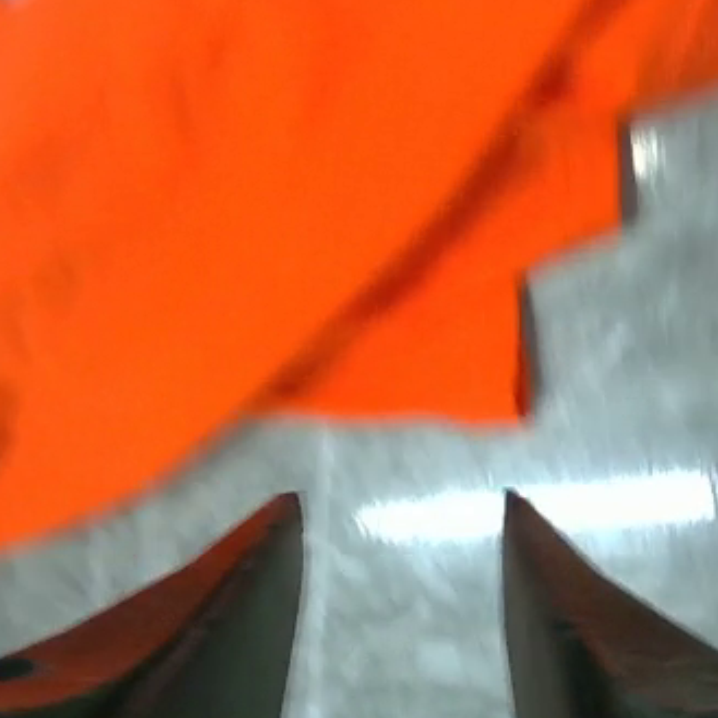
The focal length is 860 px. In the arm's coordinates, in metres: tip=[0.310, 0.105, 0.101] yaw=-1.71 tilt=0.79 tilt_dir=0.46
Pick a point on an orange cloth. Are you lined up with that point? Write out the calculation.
Orange cloth: at (254, 162)
Going straight down, the gripper lands at: (579, 409)
Offset right in the picture ≈ -0.082 m
Offset up in the picture ≈ 0.062 m
Picture right, in the arm's axes = (cos(yaw), sin(yaw)) = (cos(-1.71), sin(-1.71)) = (-0.139, -0.990)
Picture up, in the arm's axes = (-sin(yaw), cos(yaw)) = (0.990, -0.139)
Move = offset right · picture right + offset up · picture up = -0.082 · (-0.139, -0.990) + 0.062 · (0.990, -0.139) = (0.073, 0.073) m
New position = tip + move = (0.310, 0.105) + (0.073, 0.073) = (0.383, 0.178) m
Length of the move = √(0.073² + 0.073²) = 0.103 m
Lined up (within 0.02 m)? 0.103 ≥ 0.02, so no
